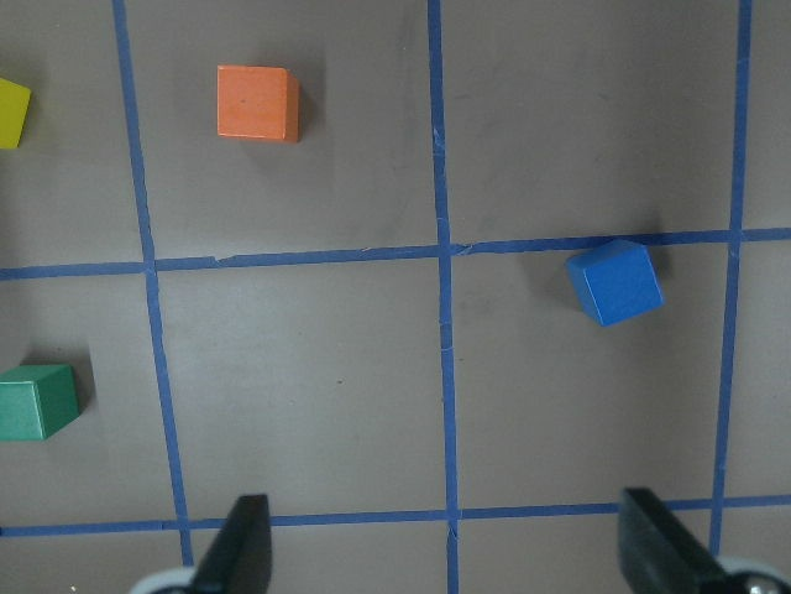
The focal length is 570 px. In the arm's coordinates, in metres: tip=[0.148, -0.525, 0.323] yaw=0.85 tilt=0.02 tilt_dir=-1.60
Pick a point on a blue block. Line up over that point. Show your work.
Blue block: at (613, 277)
Going straight down, the gripper lands at: (419, 317)
Offset right in the image ≈ 0.142 m
Offset up in the image ≈ 0.035 m
Image right, in the arm's axes = (cos(yaw), sin(yaw)) = (cos(0.85), sin(0.85)) = (0.660, 0.751)
Image up, in the arm's axes = (-sin(yaw), cos(yaw)) = (-0.751, 0.660)
Move = offset right * image right + offset up * image up = 0.142 * (0.660, 0.751) + 0.035 * (-0.751, 0.660) = (0.067, 0.130) m
Goal = tip + move = (0.148, -0.525) + (0.067, 0.130) = (0.215, -0.395) m
Length of the move = sqrt(0.067^2 + 0.130^2) = 0.146 m
Already lined up (within 0.02 m)? 0.146 >= 0.02, so no
